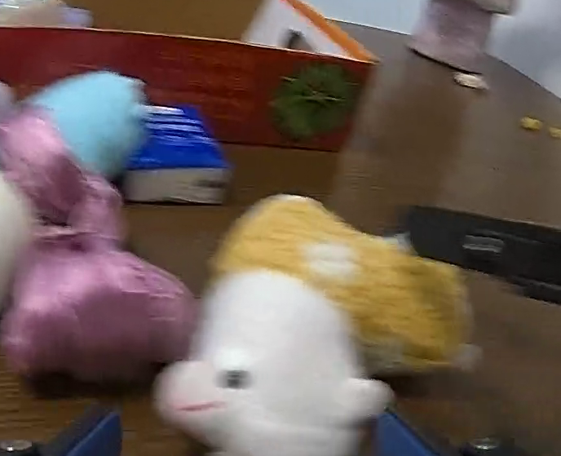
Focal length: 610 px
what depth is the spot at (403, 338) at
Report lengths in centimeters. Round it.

around 21 cm

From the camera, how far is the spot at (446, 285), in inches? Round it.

around 9 in

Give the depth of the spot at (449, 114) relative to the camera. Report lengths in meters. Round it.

around 0.57 m

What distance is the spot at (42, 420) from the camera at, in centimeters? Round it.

around 18 cm

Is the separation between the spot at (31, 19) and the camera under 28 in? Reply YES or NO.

YES

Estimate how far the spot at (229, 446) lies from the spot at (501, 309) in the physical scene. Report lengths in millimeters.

around 201 mm

